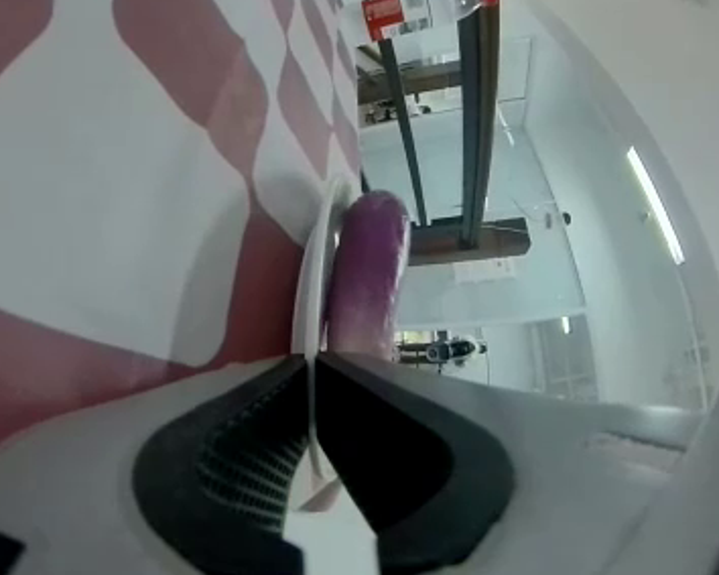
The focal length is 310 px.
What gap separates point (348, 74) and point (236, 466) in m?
0.402

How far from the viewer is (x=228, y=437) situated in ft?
0.236

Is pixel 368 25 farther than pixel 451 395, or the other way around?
pixel 368 25

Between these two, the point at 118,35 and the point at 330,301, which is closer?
the point at 118,35

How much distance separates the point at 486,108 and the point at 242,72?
76.2 cm

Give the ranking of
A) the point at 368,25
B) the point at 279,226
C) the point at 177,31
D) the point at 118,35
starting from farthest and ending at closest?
the point at 368,25 → the point at 279,226 → the point at 177,31 → the point at 118,35

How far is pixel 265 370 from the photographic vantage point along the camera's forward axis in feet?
0.338

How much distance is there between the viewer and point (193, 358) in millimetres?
85

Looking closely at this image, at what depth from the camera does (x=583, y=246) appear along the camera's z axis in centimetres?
345.6

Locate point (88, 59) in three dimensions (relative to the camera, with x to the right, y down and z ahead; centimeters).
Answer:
(-6.3, -5.1, 4.1)

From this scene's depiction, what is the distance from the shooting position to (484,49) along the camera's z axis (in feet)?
1.688

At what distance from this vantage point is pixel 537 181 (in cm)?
360.7

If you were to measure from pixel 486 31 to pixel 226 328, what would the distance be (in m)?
0.707

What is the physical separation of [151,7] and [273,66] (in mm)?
91

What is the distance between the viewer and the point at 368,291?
14.6 cm

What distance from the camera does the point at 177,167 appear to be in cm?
7.5

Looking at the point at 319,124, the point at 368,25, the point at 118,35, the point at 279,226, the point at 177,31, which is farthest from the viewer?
the point at 368,25

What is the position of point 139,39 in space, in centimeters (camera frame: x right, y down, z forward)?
(-6.1, -6.9, 5.3)

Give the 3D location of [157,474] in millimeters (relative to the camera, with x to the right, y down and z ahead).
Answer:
(-37, 40, 51)

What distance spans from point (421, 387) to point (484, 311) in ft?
12.674

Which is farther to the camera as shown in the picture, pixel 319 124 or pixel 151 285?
pixel 319 124

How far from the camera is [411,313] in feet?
12.568

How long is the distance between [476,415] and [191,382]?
0.081m
